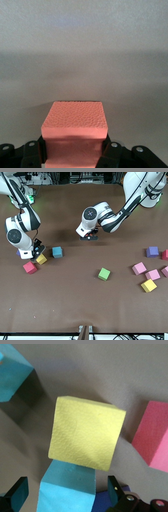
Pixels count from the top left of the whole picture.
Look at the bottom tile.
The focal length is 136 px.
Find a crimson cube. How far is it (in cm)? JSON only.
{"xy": [160, 438], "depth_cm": 12.2}
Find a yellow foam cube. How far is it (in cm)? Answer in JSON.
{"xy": [85, 432], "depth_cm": 11.8}
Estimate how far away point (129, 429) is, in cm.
17.5
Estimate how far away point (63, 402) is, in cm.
11.4
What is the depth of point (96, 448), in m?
0.12
